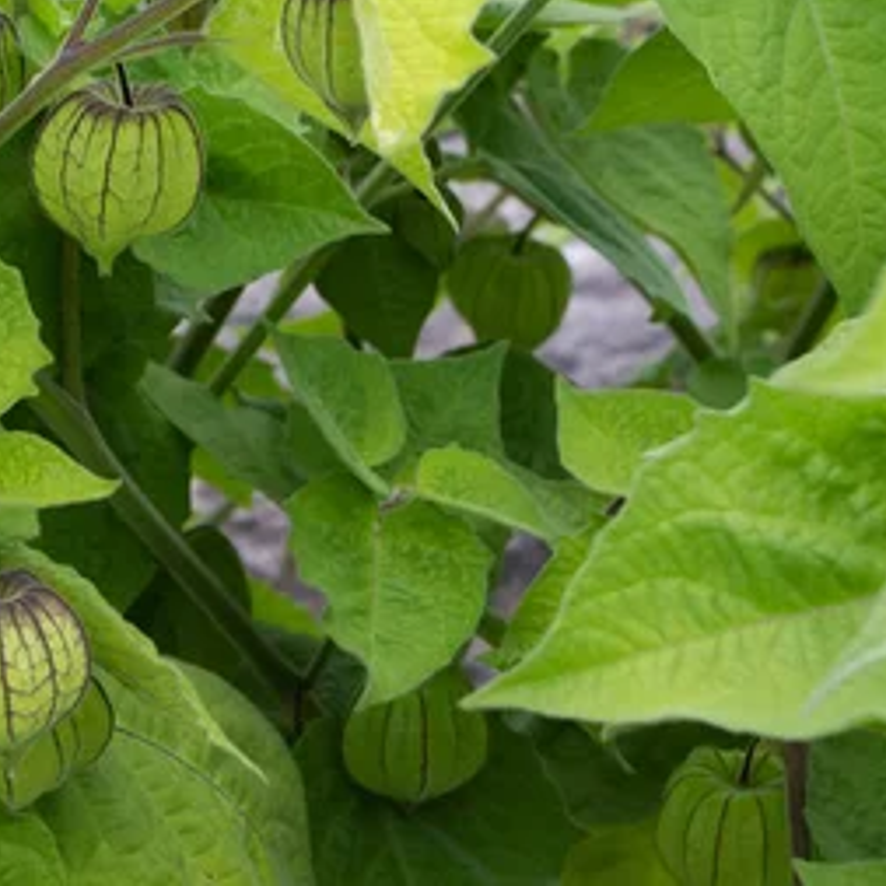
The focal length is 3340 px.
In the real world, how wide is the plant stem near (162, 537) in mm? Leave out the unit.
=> 8
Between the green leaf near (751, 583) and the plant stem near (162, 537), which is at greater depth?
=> plant stem
